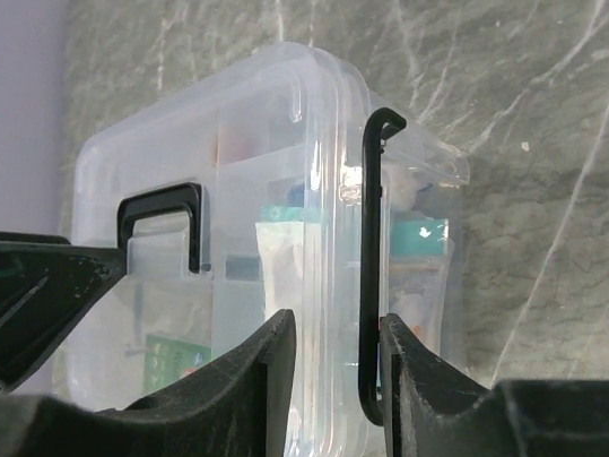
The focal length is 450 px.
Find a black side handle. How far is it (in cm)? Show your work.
Pixel: (385, 123)
Opposite edges: (362, 408), (386, 107)
Span in pixels = √((386 - 362)² + (408 - 107)²) = 302 px
Actual span ≈ 10.3 cm
Depth = focal length · actual span / span in pixels = 450 · 10.3 / 302 = 15.3 cm
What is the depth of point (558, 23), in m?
0.232
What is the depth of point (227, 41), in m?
0.409
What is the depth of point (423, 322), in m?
0.246
